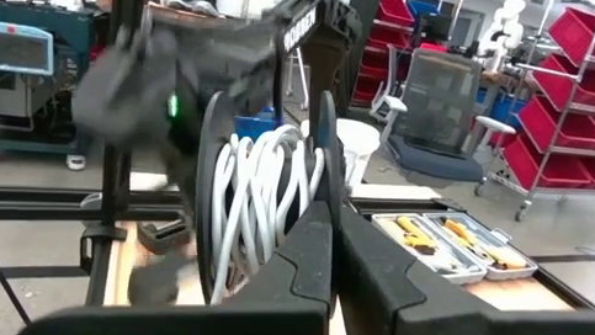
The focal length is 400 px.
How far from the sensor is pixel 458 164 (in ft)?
7.365

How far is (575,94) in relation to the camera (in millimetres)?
2764

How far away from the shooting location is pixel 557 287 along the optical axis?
2.302 feet

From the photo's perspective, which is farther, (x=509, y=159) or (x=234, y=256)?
(x=509, y=159)

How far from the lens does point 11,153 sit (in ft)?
7.560

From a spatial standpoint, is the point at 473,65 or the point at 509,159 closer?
the point at 473,65

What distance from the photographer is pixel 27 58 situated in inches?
76.75

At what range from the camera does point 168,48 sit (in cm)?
24.2

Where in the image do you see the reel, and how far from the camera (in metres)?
[256, 196], 0.112 metres

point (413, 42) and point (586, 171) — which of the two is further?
point (413, 42)

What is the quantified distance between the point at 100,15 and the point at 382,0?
3499 mm

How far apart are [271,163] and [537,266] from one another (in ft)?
2.570

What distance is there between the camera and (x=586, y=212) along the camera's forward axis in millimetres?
3499

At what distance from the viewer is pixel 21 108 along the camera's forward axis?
2.188m

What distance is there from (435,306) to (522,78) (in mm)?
3823

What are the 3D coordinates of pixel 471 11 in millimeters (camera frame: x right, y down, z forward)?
(2356, -2119, 5325)

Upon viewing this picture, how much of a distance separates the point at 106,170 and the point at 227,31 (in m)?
0.387

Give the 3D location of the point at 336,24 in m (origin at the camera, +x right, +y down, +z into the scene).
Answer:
(0.051, -0.188, 0.515)
